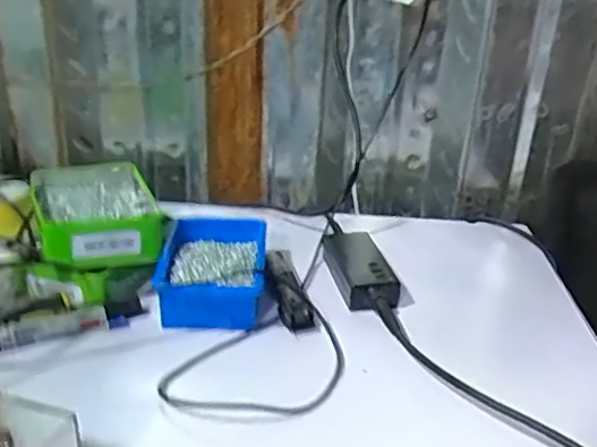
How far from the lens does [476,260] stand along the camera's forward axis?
0.79 meters

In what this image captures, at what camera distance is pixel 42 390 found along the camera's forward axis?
21.18 inches

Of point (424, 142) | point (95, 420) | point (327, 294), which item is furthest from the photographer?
point (424, 142)

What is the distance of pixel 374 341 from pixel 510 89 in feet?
1.32

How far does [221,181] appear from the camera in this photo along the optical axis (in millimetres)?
955

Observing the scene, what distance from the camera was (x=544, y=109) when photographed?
86.9 cm

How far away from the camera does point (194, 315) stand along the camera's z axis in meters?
0.61

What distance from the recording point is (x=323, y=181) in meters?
0.94

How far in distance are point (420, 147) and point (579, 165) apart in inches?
9.62

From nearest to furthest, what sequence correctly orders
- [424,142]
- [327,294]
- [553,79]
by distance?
[327,294] → [553,79] → [424,142]

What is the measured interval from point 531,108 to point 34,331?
650 mm

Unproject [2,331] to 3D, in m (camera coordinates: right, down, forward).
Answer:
(-0.253, 0.092, 0.578)

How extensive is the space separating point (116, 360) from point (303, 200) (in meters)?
0.43

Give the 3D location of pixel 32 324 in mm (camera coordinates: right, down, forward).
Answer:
(-233, 88, 591)

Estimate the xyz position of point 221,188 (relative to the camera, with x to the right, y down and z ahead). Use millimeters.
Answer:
(-109, -50, 961)

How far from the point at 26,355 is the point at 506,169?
0.67 m

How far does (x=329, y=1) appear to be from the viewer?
0.80m

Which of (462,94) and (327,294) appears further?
(462,94)

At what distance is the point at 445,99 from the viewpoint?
3.061 ft

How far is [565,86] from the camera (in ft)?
2.83

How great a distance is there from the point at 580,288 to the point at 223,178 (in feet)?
1.87

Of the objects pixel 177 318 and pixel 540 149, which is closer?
pixel 177 318

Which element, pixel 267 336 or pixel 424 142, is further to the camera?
pixel 424 142
